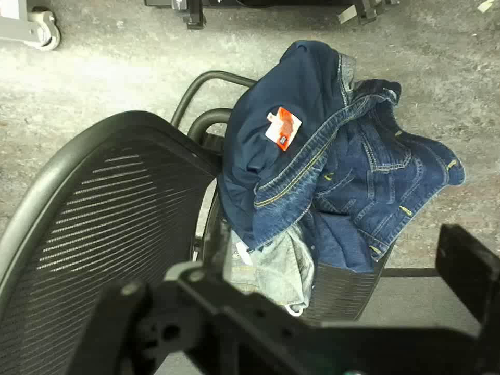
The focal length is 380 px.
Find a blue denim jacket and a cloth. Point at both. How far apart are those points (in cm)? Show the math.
Blue denim jacket: at (279, 193), depth ≈ 53.6 cm
Cloth: at (276, 276), depth ≈ 82.2 cm
Offset across the image ≈ 18.3 cm
Depth offset = 82.2 - 53.6 = 28.6 cm
Total distance = √(offset across the image² + depth offset²) = √(18.3² + 28.6²) = 34.0 cm
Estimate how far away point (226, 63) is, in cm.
123.2
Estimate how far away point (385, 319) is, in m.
1.41
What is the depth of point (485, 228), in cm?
126.2
